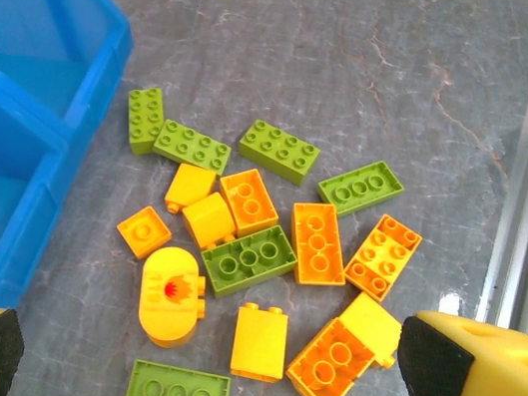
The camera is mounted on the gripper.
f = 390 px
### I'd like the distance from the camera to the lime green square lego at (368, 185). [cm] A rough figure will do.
About 33 centimeters.

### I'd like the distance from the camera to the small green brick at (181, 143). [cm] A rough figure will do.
About 34 centimeters.

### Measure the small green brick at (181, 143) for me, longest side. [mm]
63 millimeters, roughly.

